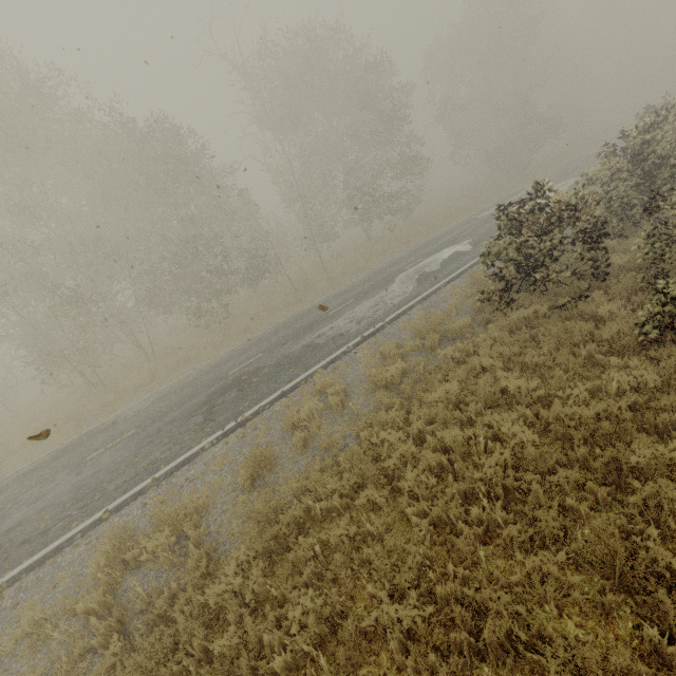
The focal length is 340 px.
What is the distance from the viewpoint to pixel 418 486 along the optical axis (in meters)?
5.60

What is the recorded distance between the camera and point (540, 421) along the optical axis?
5660 mm

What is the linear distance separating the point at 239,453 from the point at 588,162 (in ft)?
106

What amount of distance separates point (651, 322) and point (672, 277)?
256cm

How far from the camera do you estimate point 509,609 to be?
318 centimetres

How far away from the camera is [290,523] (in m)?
5.58

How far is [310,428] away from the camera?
305 inches

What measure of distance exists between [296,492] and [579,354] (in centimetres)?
617

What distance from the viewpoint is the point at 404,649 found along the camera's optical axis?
3738 mm

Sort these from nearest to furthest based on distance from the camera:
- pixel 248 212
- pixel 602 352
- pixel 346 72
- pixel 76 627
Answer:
pixel 76 627
pixel 602 352
pixel 248 212
pixel 346 72

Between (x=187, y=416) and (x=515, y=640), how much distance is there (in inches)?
388

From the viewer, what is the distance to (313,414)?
8562 millimetres

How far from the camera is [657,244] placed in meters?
7.06

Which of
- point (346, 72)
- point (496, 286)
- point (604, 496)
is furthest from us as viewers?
point (346, 72)

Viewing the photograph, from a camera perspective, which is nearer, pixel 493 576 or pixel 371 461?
pixel 493 576

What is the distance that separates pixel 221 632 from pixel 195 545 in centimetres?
166

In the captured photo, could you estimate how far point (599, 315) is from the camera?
25.7 ft

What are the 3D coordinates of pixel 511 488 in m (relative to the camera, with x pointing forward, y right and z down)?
(4.79, 2.46, 2.13)

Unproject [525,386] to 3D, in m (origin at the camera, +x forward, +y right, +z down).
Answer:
(6.40, 3.55, 0.91)

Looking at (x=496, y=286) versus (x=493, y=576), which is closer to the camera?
(x=493, y=576)

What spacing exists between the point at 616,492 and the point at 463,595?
2425 millimetres

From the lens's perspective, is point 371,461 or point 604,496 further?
point 371,461
